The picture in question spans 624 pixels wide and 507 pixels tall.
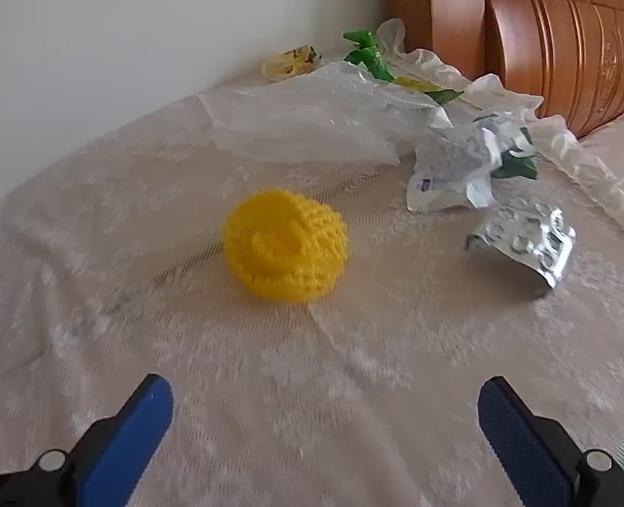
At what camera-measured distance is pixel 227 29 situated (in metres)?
0.44

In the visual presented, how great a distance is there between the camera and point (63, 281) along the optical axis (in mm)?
274

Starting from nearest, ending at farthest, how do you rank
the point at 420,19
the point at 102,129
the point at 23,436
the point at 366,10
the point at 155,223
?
1. the point at 23,436
2. the point at 155,223
3. the point at 102,129
4. the point at 420,19
5. the point at 366,10

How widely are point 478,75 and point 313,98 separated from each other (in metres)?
0.43

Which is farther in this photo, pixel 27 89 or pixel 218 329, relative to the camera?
pixel 27 89

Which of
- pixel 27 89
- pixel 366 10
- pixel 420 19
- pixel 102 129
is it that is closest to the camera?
pixel 27 89

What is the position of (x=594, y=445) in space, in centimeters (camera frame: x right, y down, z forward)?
(17.8, 11.8, 16.7)

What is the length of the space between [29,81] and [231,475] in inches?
18.82

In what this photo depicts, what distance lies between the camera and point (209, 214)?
1.011ft

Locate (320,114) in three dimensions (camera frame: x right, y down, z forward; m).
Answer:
(0.006, -0.109, 0.284)

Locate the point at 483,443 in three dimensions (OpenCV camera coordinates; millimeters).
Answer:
(98, 108, 182)

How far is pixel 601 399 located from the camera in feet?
0.61

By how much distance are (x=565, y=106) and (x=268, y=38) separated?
0.69 metres

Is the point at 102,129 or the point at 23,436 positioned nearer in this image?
the point at 23,436

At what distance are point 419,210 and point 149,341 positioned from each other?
22.7 centimetres

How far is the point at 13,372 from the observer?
21.9cm

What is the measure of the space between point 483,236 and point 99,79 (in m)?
0.46

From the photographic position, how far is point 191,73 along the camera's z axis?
1.487 feet

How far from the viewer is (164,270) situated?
273 mm

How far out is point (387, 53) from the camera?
0.50 meters

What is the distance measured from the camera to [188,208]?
1.036 ft

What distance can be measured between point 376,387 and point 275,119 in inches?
8.36

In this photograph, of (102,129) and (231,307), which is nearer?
(231,307)
